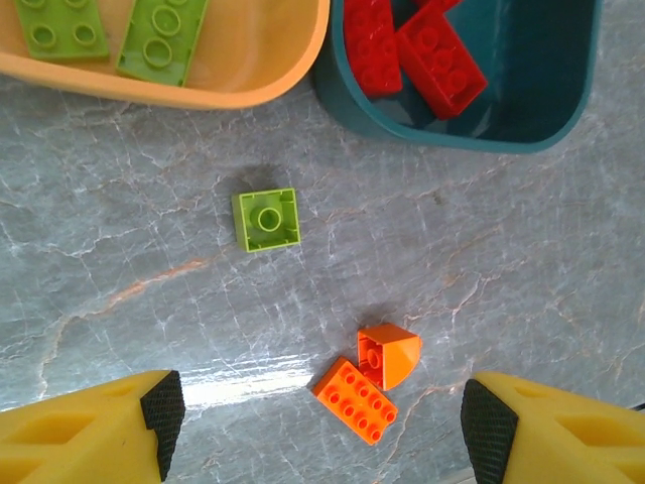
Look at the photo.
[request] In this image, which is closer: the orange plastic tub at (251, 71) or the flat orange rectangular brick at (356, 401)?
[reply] orange plastic tub
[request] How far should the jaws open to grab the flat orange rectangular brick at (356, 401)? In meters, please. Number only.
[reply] 0.032
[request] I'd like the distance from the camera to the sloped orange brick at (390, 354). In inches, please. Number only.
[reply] 9.9
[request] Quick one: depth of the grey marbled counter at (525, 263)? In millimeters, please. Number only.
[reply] 346
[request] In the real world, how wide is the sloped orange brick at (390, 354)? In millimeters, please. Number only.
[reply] 43
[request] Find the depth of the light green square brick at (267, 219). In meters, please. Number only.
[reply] 0.220
